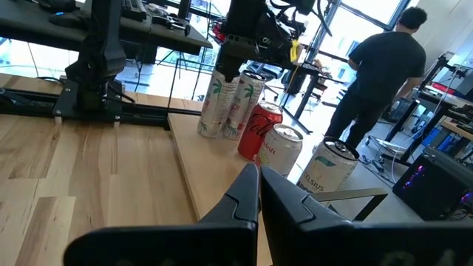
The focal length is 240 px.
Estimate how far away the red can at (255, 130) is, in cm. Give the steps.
True span: about 12.7 cm
Endpoints: (239, 153), (275, 104)
Apparent span = sqrt((275 - 239)^2 + (153 - 104)^2) = 61 px
Distance from the camera = focal length * true span / apparent span = 240 * 12.7 / 61 = 50.0 cm
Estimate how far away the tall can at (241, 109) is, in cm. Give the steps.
True span: about 15.8 cm
Endpoints: (232, 139), (254, 73)
Apparent span = sqrt((254 - 232)^2 + (139 - 73)^2) = 70 px
Distance from the camera = focal length * true span / apparent span = 240 * 15.8 / 70 = 54.2 cm
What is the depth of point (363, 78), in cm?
208.7
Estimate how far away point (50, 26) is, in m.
0.773
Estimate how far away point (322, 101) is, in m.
4.211
